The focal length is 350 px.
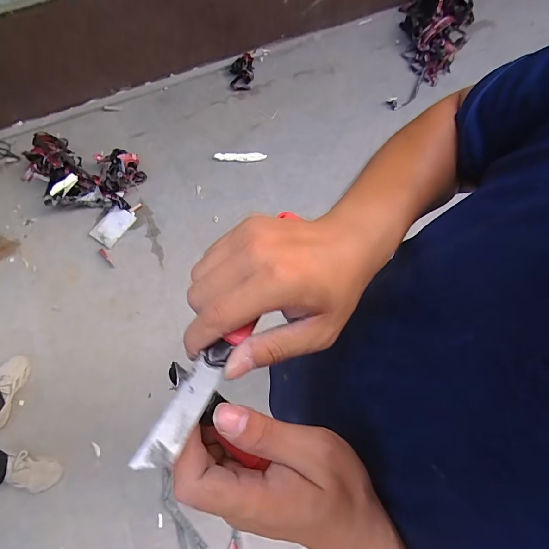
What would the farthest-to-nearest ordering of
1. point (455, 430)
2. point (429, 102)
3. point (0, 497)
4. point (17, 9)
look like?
point (429, 102)
point (17, 9)
point (0, 497)
point (455, 430)

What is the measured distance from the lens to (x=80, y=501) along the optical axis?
130.8cm

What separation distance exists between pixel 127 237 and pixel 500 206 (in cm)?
161.8

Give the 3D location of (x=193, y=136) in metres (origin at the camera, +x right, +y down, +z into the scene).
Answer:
(-0.398, -0.681, 1.709)

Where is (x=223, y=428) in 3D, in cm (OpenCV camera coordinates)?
(-3.0, 9.1, 20.4)

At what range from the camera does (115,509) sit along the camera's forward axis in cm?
132.2

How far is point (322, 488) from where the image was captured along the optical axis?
0.643 feet

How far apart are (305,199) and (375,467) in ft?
5.260

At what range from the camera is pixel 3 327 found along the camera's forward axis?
56.32 inches

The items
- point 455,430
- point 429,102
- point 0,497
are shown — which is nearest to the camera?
point 455,430

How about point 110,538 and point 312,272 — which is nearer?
point 312,272

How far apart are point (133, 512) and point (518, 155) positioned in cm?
163.0

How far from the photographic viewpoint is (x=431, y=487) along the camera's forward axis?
20.2cm

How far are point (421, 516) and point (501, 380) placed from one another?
100 millimetres

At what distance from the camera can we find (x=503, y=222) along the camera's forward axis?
0.659ft

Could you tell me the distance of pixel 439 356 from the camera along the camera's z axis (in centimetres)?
21.3

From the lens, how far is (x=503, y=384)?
173 millimetres

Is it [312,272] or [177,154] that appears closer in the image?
[312,272]

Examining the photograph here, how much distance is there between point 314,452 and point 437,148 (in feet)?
0.935

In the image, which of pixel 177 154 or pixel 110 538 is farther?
pixel 177 154

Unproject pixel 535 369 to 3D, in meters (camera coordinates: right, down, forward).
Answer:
(0.121, 0.044, 0.161)

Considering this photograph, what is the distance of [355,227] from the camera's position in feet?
0.828

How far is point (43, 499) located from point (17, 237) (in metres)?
1.120
